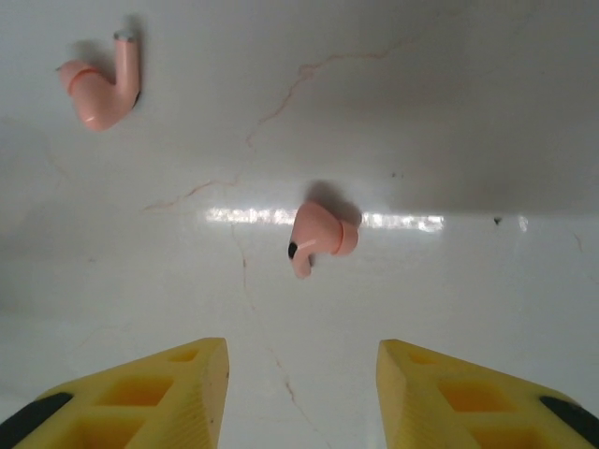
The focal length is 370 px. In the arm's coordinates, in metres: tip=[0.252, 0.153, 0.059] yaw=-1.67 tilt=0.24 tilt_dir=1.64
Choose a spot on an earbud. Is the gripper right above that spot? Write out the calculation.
Earbud: at (319, 233)
Spot straight below the gripper: (332, 256)
Error right in the image ≈ -0.002 m
Error up in the image ≈ 0.018 m
Image right, in the arm's axes = (cos(yaw), sin(yaw)) = (cos(-1.67), sin(-1.67)) = (-0.099, -0.995)
Image up, in the arm's axes = (-sin(yaw), cos(yaw)) = (0.995, -0.099)
Move = error right × image right + error up × image up = -0.002 × (-0.099, -0.995) + 0.018 × (0.995, -0.099) = (0.018, 0.000) m
Target = tip + move = (0.252, 0.153) + (0.018, 0.000) = (0.270, 0.153) m
Length of the move = √(0.018² + 0.000²) = 0.018 m
Lined up (within 0.02 m)? 0.018 < 0.02, so yes
